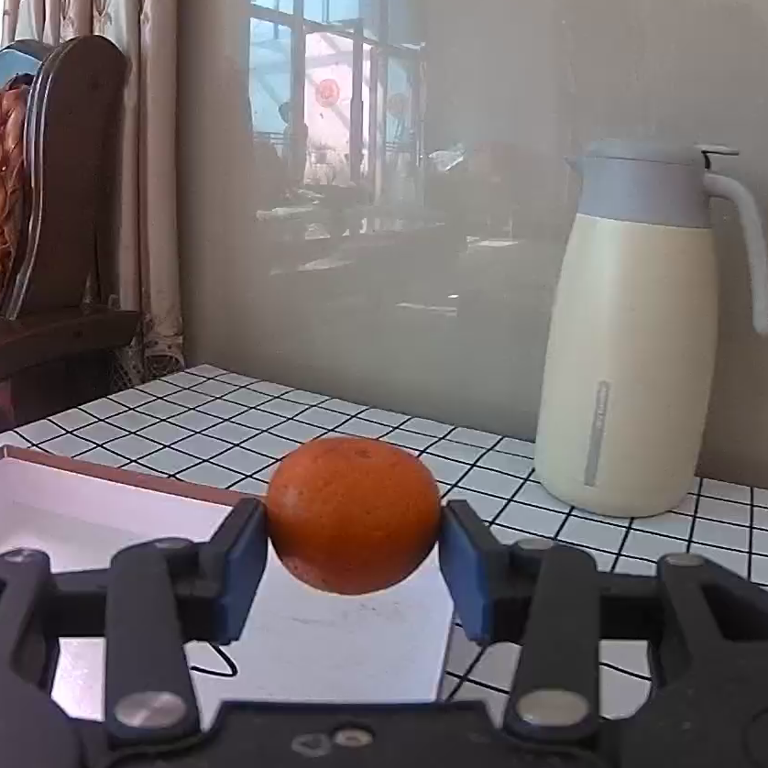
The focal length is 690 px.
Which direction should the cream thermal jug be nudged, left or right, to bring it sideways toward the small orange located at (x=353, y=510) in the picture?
left
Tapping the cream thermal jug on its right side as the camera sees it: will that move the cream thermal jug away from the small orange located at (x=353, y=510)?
no
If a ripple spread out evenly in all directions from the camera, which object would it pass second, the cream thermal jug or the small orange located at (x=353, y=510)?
the cream thermal jug
